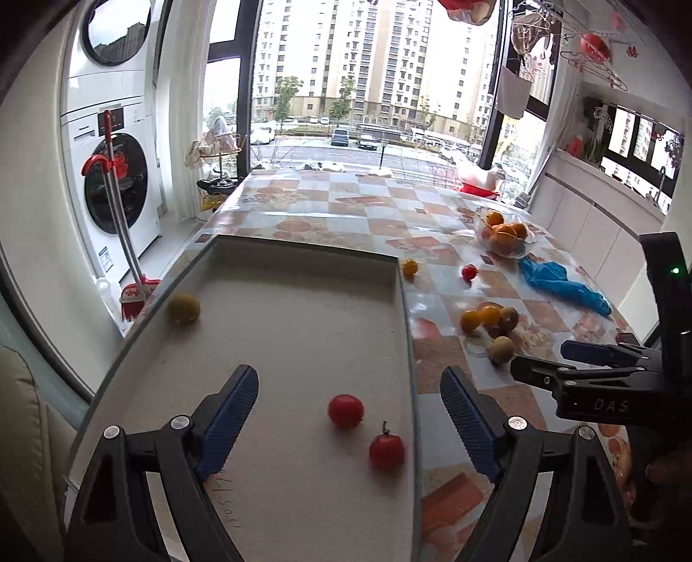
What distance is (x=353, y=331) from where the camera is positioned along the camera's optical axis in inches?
9.30

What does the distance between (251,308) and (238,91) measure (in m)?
1.702

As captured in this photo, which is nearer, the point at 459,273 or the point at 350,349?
the point at 350,349

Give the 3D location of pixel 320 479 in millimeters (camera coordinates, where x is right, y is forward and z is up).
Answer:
(-17, 136, -113)

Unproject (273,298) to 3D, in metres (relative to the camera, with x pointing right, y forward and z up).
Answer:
(-0.073, 0.255, -0.003)

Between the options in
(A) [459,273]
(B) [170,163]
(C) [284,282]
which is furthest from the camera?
(B) [170,163]

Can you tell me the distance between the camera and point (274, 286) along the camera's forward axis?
0.882ft

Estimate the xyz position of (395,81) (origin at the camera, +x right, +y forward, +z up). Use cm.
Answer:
(54.9, 237.6, 254.4)

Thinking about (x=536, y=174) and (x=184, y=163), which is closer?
(x=184, y=163)

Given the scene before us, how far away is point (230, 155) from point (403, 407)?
172.7 centimetres

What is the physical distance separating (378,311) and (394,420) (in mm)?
113

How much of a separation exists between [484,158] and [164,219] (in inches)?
92.53

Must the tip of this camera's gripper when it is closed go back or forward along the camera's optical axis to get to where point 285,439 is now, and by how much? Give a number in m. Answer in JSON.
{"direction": "forward", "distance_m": 0.023}

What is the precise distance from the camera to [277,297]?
257 mm

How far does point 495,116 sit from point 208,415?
85.03 inches

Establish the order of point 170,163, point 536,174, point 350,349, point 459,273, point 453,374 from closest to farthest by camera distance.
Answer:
1. point 453,374
2. point 350,349
3. point 459,273
4. point 170,163
5. point 536,174

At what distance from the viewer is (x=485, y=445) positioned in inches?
2.56

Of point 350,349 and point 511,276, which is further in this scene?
point 511,276

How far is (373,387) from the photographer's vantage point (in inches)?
7.67

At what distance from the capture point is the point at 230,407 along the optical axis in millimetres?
80

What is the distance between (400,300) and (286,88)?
11.255 ft

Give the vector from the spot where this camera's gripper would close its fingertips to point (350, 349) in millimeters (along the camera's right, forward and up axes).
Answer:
(2, 90, -10)

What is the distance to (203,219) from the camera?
58.08 inches

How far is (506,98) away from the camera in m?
1.219

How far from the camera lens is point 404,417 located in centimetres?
17.2

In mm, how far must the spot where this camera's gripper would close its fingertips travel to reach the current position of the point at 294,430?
72

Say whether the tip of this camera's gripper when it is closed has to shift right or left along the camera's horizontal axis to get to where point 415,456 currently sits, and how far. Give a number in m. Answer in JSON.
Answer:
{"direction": "right", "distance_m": 0.038}
